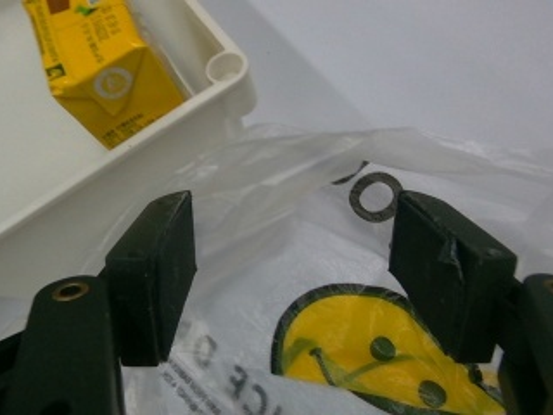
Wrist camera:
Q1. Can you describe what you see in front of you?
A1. A see-through plastic bag printed with a yellow smiley face and dark lettering lies on a white surface between my two black gripper fingers. At the upper left is a white tray with a yellow carton in it.

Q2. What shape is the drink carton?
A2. A rectangular box

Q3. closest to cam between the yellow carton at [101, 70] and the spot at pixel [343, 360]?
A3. the yellow carton at [101, 70]

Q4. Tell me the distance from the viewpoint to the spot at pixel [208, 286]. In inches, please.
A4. ~8.2 inches

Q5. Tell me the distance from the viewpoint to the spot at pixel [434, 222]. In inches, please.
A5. ~3.4 inches

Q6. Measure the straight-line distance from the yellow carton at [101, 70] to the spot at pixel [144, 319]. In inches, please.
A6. ~4.1 inches

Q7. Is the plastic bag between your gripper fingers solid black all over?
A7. No, the bag is see-through, with printing on it.

